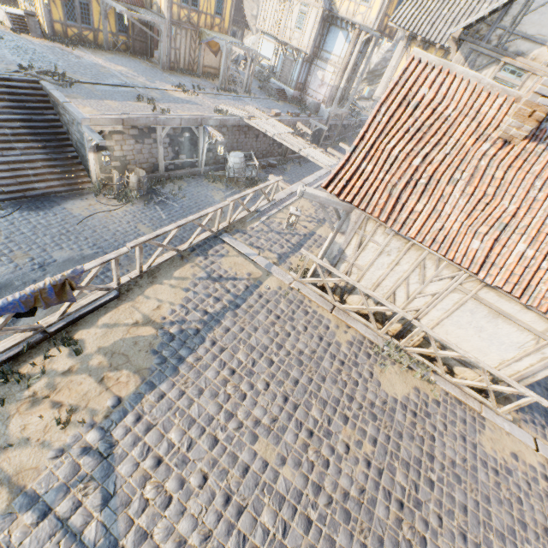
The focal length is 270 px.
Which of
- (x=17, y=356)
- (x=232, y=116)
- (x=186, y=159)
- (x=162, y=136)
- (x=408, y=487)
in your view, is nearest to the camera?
(x=17, y=356)

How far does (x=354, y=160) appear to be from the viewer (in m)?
6.84

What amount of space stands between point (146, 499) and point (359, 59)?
32.5 metres

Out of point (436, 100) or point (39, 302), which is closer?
point (39, 302)

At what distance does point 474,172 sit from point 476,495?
23.0 feet

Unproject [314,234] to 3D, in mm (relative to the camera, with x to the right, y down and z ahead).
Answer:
(1621, -1587, 10922)

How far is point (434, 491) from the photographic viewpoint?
17.9 feet

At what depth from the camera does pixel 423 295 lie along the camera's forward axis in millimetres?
7004

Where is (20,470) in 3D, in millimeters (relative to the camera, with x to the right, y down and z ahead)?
(-3634, 2823, 3936)

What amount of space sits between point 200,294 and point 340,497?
515 centimetres

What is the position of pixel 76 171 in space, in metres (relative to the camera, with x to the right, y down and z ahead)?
(-9.75, -5.05, 13.53)

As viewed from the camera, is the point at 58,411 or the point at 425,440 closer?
the point at 58,411

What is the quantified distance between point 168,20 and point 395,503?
1102 inches

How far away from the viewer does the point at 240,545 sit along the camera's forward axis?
161 inches

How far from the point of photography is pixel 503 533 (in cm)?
530

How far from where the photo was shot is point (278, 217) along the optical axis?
1095 centimetres

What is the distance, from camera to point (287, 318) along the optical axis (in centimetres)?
742

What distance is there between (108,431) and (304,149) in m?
17.0

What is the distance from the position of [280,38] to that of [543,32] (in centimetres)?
2255

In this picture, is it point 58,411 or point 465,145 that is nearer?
point 58,411

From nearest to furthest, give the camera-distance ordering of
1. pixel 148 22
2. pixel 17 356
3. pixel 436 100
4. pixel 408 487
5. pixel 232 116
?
pixel 17 356, pixel 408 487, pixel 436 100, pixel 232 116, pixel 148 22

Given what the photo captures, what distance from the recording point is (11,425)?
13.9 feet

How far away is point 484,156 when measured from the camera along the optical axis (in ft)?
21.1
